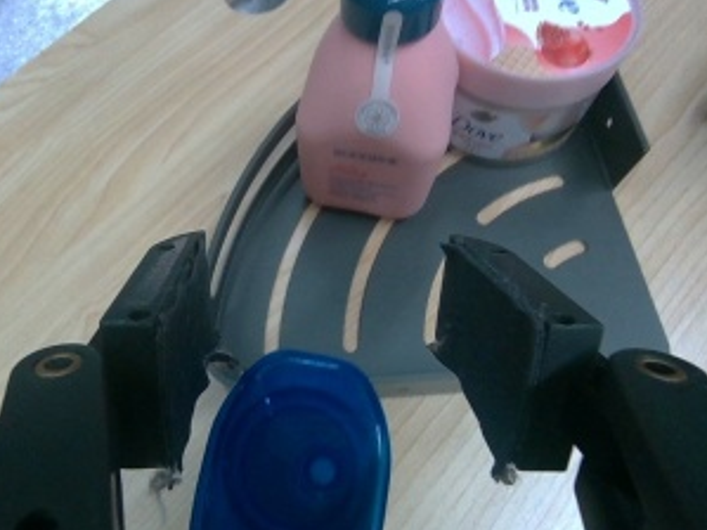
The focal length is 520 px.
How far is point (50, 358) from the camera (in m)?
0.072
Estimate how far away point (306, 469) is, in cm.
8.6
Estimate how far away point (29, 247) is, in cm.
30.2
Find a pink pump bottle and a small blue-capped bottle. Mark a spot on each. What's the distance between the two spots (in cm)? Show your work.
Pink pump bottle: pixel (374, 117), depth: about 21.0 cm
Small blue-capped bottle: pixel (292, 455), depth: about 8.7 cm
Offset across the image: about 9.9 cm
Depth offset = 21.0 - 8.7 = 12.3 cm
Distance = sqrt(offset across the image^2 + depth offset^2) = sqrt(9.9^2 + 12.3^2) = 15.8 cm
